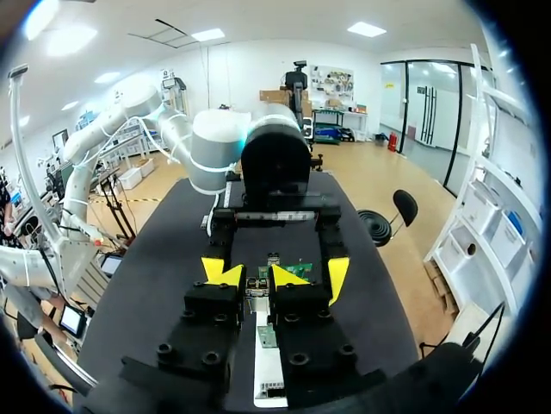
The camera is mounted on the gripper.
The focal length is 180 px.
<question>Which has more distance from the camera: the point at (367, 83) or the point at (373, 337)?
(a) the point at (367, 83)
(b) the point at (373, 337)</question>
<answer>a</answer>
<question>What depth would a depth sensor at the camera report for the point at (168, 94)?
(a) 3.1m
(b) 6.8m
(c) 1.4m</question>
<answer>a</answer>
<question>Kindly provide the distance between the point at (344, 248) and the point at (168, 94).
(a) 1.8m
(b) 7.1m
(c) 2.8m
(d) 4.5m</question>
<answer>d</answer>
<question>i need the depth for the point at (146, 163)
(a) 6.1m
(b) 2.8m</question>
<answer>b</answer>
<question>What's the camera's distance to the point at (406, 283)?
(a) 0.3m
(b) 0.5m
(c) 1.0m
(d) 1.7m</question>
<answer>c</answer>
